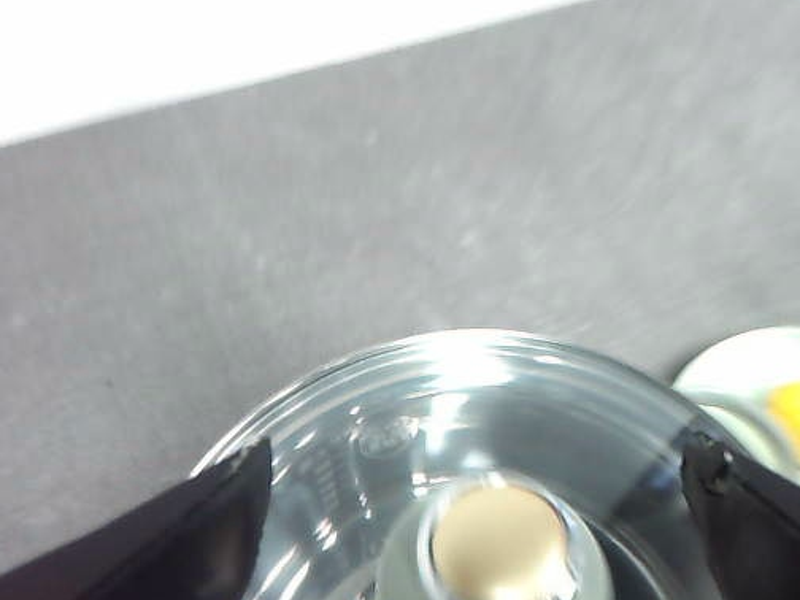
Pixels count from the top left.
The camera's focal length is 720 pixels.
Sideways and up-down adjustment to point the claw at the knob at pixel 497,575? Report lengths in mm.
4 right, then 64 down
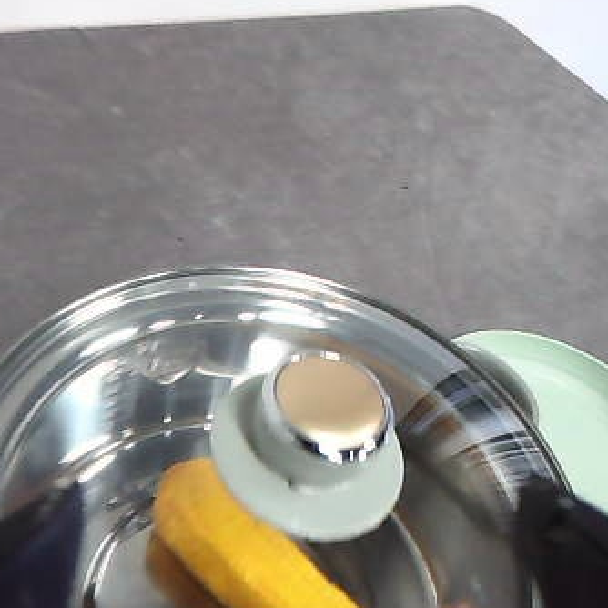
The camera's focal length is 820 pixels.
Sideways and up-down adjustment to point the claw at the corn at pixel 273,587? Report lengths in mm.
12 left, then 133 down
